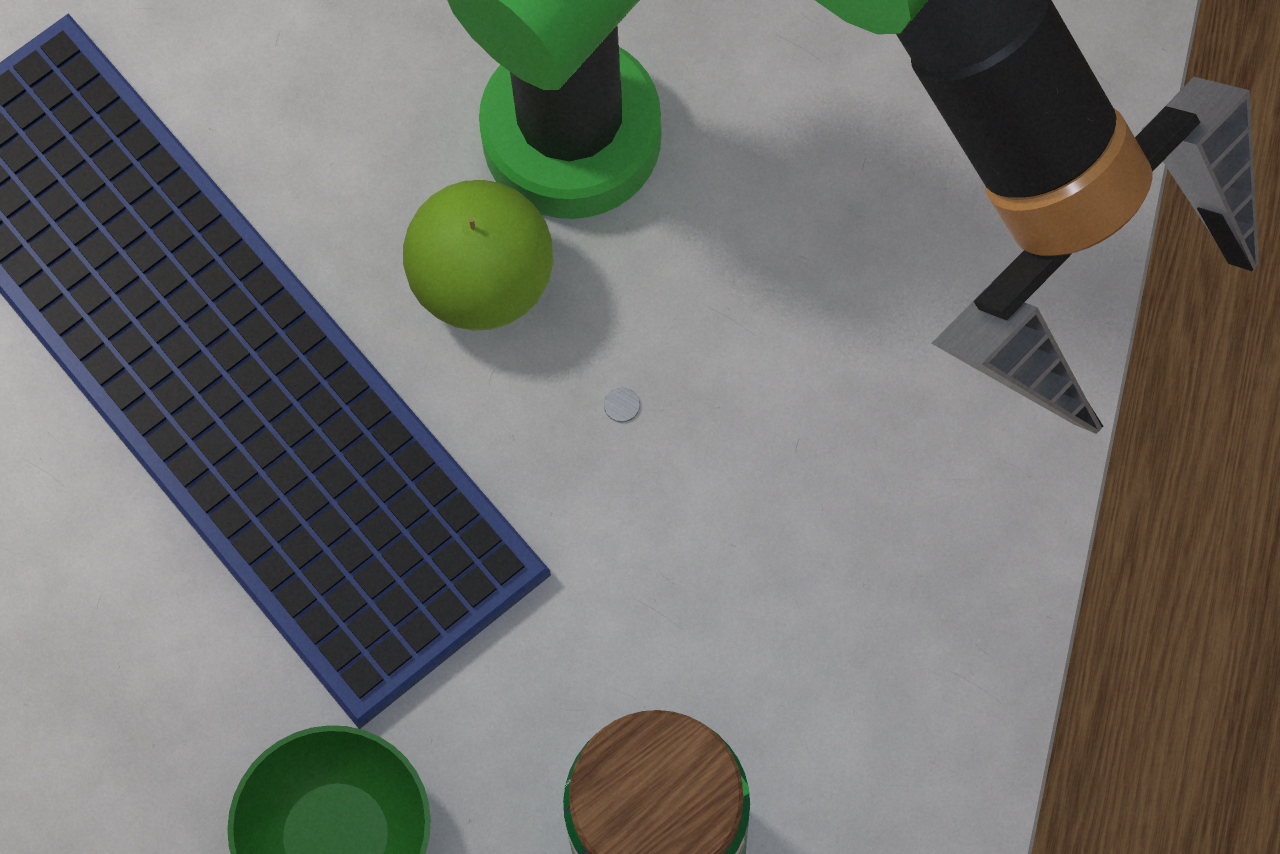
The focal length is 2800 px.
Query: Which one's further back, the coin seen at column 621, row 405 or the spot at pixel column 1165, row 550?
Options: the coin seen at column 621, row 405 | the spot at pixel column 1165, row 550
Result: the spot at pixel column 1165, row 550
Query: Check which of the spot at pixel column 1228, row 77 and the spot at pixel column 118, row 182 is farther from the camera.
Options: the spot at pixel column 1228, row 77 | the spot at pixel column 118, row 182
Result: the spot at pixel column 1228, row 77
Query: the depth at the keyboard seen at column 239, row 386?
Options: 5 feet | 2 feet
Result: 5 feet
